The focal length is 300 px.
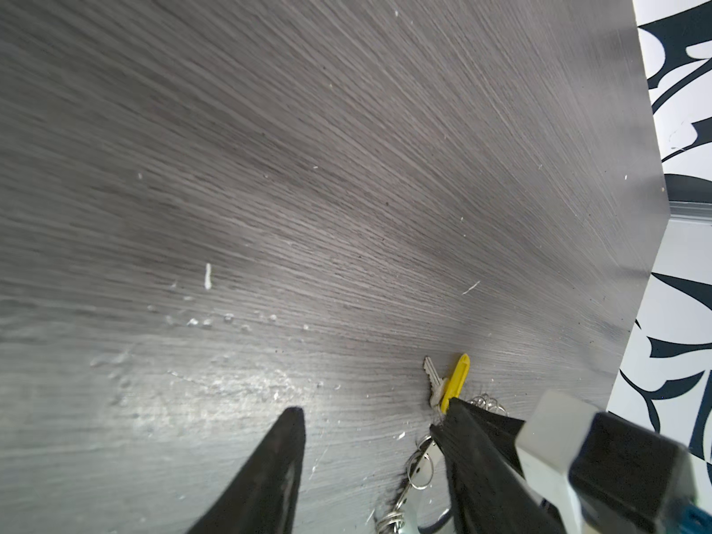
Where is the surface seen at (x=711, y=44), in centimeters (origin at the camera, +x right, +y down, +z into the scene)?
(43.8, -25.6, 33.1)

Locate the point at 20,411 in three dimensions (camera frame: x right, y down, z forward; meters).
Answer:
(-0.106, 0.043, 0.102)

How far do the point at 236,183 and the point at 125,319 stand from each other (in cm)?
6.0

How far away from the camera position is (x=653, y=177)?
495 millimetres

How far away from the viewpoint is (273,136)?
0.125 metres

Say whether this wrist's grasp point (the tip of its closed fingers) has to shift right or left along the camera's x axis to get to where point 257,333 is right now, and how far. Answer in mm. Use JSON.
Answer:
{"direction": "left", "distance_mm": 49}

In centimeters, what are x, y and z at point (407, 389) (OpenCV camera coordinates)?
(3.8, 8.2, 21.6)

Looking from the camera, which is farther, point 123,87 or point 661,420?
point 661,420

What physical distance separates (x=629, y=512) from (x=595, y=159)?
354 mm

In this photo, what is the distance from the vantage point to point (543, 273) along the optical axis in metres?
0.305

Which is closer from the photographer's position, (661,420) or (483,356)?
(483,356)

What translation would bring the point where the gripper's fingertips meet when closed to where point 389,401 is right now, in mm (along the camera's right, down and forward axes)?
(19, 39, 112)

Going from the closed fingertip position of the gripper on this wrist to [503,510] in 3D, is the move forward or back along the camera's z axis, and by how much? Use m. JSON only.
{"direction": "back", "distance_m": 0.038}

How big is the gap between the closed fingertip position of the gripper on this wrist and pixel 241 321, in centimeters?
7.2

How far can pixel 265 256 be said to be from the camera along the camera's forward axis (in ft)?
0.443

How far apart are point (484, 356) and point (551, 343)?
0.158m

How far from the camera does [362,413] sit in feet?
0.636

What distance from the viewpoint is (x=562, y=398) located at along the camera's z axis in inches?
4.72

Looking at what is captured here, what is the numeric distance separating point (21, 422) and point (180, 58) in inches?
4.80

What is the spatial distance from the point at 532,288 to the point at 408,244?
0.627 feet

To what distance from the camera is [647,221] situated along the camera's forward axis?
53.4 centimetres

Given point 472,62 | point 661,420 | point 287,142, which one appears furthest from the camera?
point 661,420

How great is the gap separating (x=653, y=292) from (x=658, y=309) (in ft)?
0.135

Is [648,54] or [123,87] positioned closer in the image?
[123,87]

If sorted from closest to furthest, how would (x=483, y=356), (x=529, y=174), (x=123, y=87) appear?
1. (x=123, y=87)
2. (x=529, y=174)
3. (x=483, y=356)

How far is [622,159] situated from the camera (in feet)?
1.243

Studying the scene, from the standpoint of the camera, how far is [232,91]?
11.3 cm
